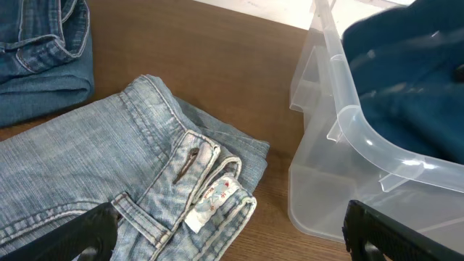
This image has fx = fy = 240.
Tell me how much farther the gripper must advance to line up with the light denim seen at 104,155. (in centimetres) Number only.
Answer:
9.1
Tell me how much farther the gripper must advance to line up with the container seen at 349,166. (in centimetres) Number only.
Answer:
5.3
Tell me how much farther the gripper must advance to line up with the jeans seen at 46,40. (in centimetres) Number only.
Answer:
17.5
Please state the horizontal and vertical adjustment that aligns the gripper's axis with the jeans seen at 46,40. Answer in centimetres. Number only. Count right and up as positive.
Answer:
-18.4, 5.1
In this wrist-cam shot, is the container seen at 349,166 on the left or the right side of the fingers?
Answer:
right
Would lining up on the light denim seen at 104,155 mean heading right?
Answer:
no
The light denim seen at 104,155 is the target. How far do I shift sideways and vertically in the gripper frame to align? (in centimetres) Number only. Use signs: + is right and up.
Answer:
-10.4, -3.0
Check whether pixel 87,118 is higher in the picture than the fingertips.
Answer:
yes
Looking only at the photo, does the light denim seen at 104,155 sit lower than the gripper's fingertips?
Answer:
no
